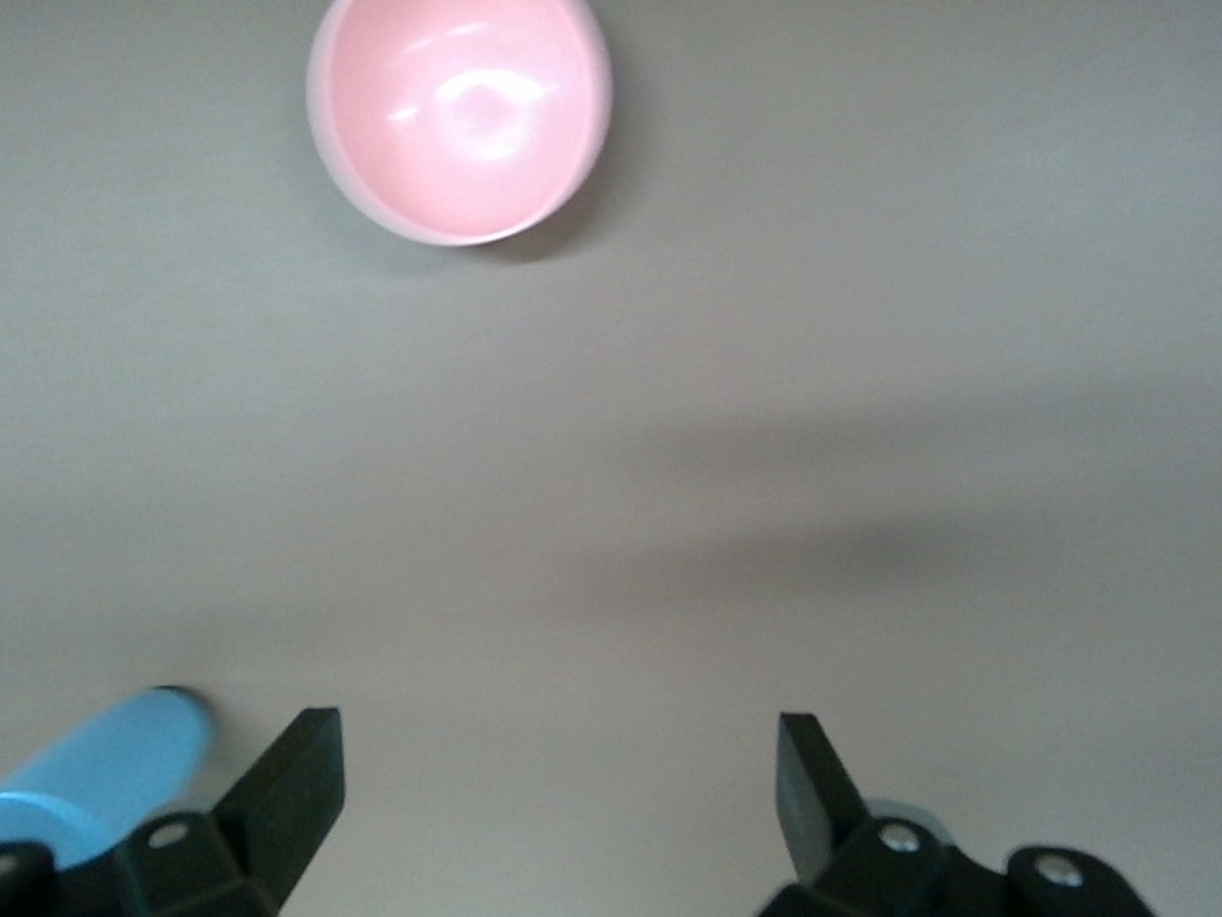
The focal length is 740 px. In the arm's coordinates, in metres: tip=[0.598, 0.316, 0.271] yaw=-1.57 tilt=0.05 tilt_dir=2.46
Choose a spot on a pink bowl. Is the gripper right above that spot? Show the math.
Pink bowl: at (461, 113)
Where the gripper would land: (608, 488)
Error right in the image ≈ -0.075 m
Error up in the image ≈ 0.208 m
Image right, in the arm's axes = (cos(yaw), sin(yaw)) = (cos(-1.57), sin(-1.57)) = (0.001, -1.000)
Image up, in the arm's axes = (-sin(yaw), cos(yaw)) = (1.000, 0.001)
Move = error right × image right + error up × image up = -0.075 × (0.001, -1.000) + 0.208 × (1.000, 0.001) = (0.208, 0.075) m
New position = tip + move = (0.598, 0.316) + (0.208, 0.075) = (0.806, 0.391) m
Length of the move = √(0.208² + 0.075²) = 0.221 m
Lined up (within 0.02 m)? 0.221 ≥ 0.02, so no
